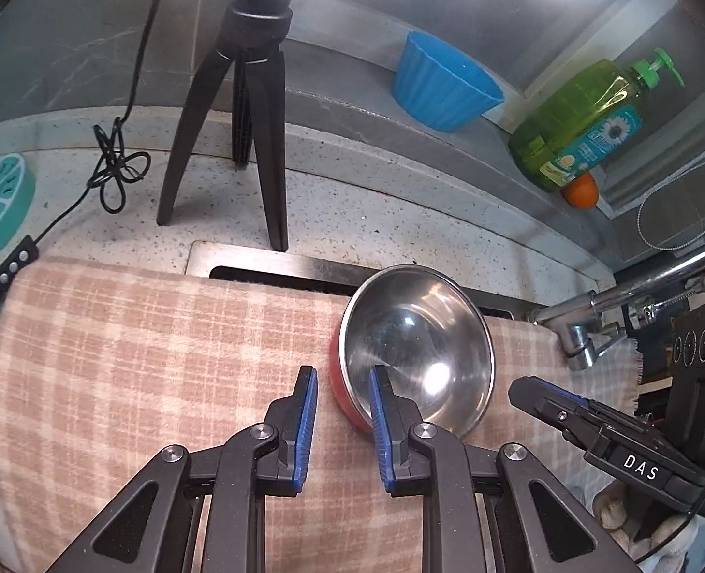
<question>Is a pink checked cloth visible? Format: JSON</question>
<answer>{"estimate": true}</answer>
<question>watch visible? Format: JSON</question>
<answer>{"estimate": false}</answer>
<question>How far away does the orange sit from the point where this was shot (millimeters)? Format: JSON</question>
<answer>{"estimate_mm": 323}</answer>
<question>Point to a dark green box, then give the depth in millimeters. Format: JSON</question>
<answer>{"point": null, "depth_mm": null}</answer>
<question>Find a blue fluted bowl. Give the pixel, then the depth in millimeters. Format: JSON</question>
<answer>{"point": [445, 88], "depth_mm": 202}</answer>
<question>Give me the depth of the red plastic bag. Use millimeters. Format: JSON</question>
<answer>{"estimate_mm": null}</answer>
